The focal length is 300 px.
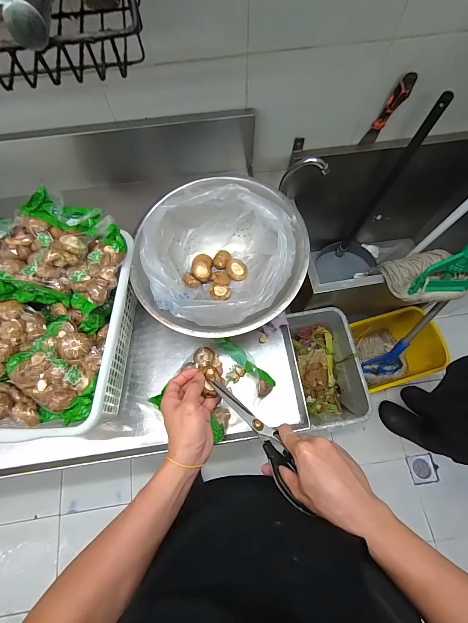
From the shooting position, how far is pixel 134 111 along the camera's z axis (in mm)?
674

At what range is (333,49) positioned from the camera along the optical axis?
30.29 inches

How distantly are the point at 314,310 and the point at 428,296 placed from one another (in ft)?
1.19

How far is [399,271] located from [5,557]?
181.9cm

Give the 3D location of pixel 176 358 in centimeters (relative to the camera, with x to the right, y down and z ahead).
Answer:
(-12.1, 10.0, 62.8)

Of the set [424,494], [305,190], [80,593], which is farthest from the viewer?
[424,494]

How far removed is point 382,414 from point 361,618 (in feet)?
4.32

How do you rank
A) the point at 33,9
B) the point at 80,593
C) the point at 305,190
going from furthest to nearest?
the point at 305,190, the point at 80,593, the point at 33,9

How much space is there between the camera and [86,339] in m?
0.53

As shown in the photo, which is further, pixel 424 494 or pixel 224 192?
pixel 424 494

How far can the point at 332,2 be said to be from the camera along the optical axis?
73.0cm

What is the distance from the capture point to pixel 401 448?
1.31 meters

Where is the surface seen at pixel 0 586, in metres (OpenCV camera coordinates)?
(-0.915, 1.079, 1.167)

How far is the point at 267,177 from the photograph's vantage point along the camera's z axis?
95.0 centimetres

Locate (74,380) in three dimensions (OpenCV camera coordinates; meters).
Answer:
(-0.267, 0.117, 0.499)

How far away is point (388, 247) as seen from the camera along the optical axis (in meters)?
1.27

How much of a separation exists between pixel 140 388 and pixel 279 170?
0.76m

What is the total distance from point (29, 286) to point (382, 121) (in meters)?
0.89

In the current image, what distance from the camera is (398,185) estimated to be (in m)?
1.11

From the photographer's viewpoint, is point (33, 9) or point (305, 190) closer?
point (33, 9)

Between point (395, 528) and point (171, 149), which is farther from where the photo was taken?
point (171, 149)

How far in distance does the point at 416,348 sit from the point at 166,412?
1262mm

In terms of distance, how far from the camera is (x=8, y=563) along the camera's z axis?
47.13 inches
